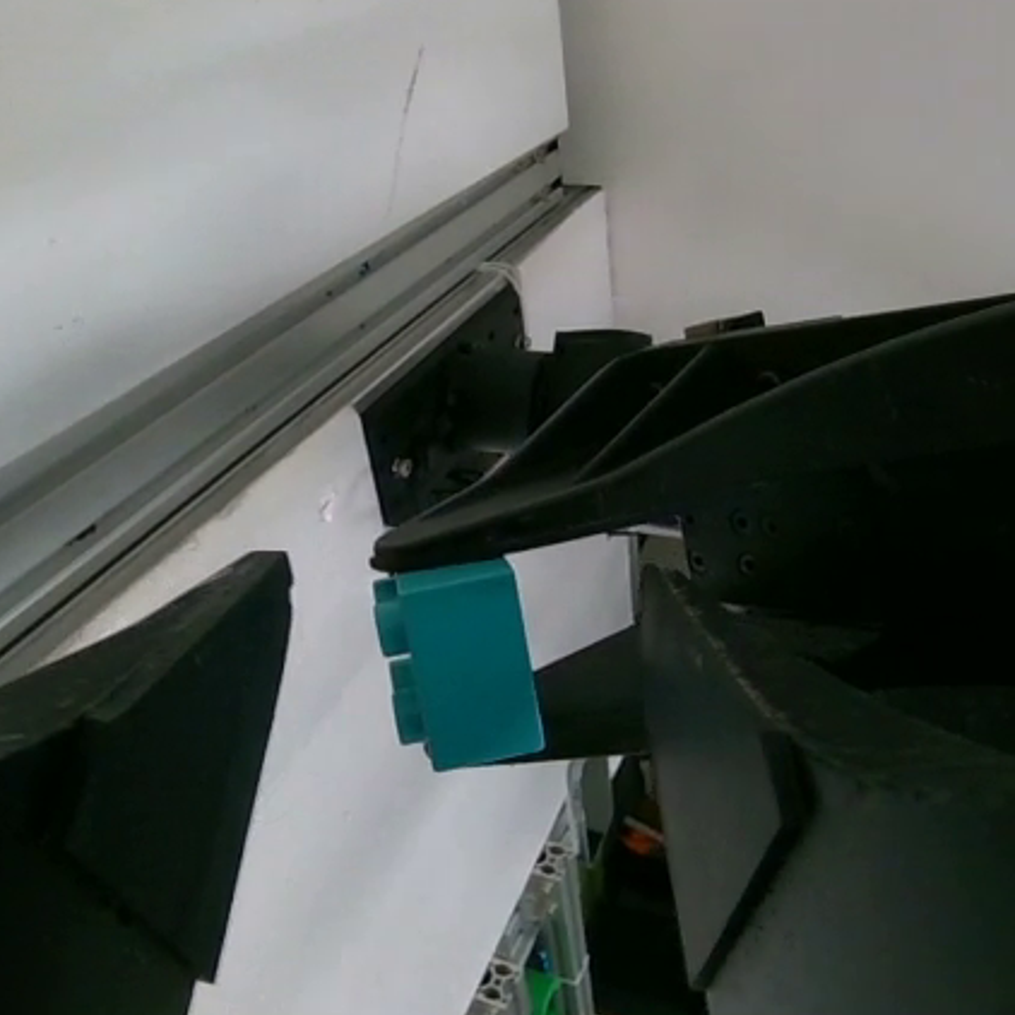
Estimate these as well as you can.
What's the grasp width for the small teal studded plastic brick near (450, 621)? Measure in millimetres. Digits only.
23

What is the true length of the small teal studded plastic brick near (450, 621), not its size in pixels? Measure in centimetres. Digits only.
3.3

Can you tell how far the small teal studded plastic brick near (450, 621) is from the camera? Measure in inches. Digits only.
6.0

